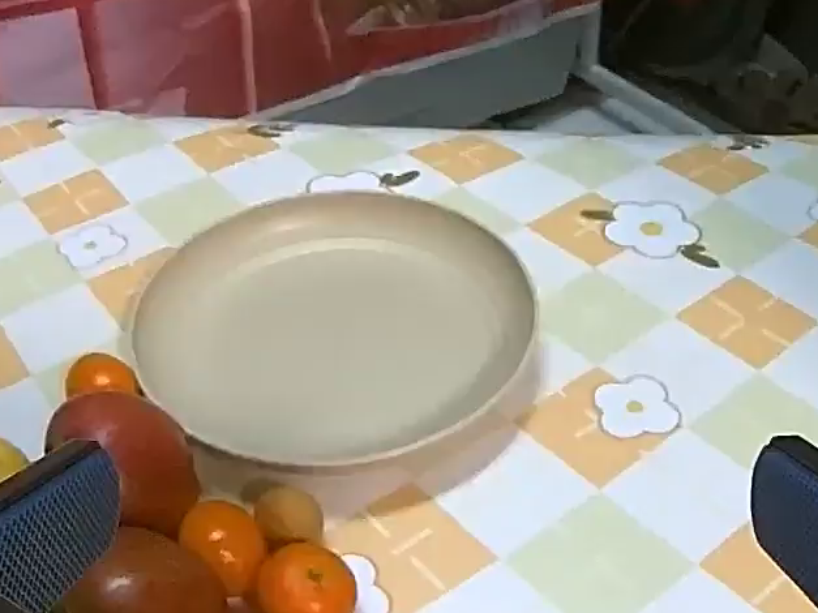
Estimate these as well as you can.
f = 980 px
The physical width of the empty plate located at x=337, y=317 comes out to 20 cm.
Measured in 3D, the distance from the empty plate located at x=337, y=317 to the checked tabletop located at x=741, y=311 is 21 cm.
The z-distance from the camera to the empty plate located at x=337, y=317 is 49 cm.
